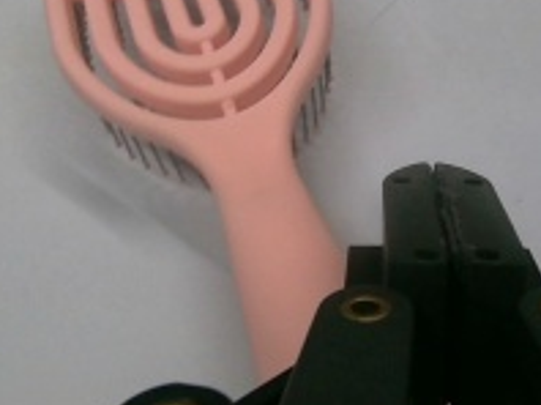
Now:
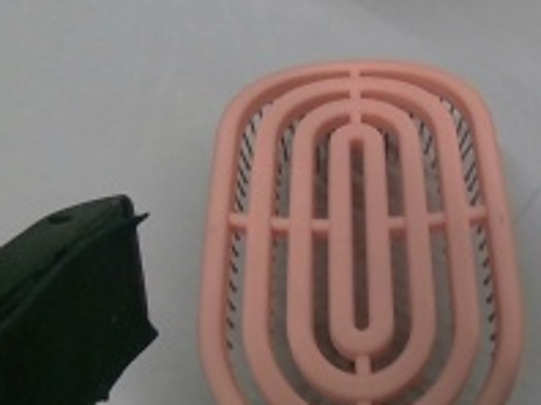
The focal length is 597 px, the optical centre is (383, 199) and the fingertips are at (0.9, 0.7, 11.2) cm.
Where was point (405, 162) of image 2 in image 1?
out of view
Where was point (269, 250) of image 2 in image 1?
[106, 1]
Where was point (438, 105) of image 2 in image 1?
out of view
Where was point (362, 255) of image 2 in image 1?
out of view
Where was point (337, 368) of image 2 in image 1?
[187, 54]
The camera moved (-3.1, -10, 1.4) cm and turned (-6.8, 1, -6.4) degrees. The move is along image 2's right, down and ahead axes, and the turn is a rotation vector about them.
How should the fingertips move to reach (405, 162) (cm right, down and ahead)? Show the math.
In image 1: out of view, so can't triangulate
Estimated depth ≈ 15.4 cm
Right of the camera = (x - centre x) * depth / focal length = (405 - 383) * 15.4 / 597 = 0.6 cm
Down from the camera = (y - centre y) * depth / focal length = (162 - 199) * 15.4 / 597 = -1.0 cm
From the fingertips = (right, down, depth) - fingertips = (0.6, -1.0, 15.4) - (0.9, 0.7, 11.2) = (-0.3, -1.7, 4.2) cm
Between the fingers? no
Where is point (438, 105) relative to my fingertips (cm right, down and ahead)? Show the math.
In image 1: out of view, so can't triangulate
Estimated depth ≈ 16.3 cm
Right of the camera = (x - centre x) * depth / focal length = (438 - 383) * 16.3 / 597 = 1.5 cm
Down from the camera = (y - centre y) * depth / focal length = (105 - 199) * 16.3 / 597 = -2.6 cm
From the fingertips = (right, down, depth) - fingertips = (1.5, -2.6, 16.3) - (0.9, 0.7, 11.2) = (0.6, -3.3, 5.1) cm
Between the fingers? no
